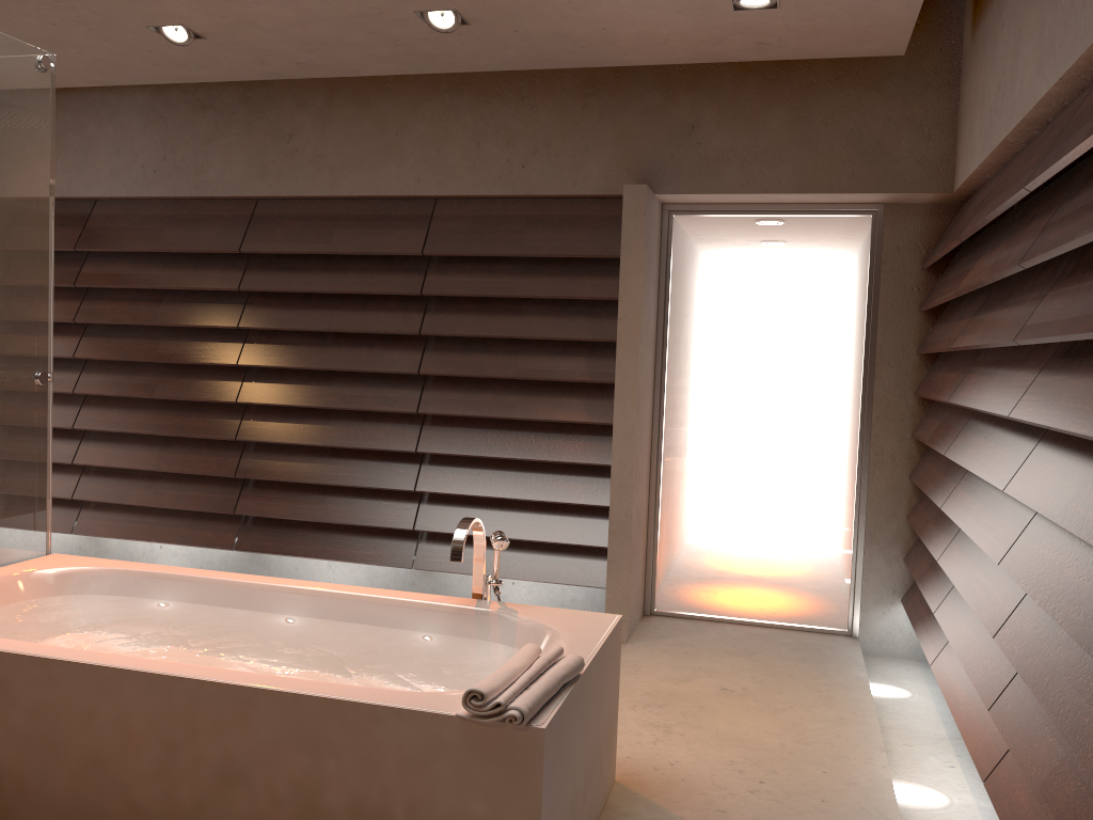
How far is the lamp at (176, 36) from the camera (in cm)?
383.7
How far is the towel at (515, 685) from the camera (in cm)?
210.5
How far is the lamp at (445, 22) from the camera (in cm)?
354.9
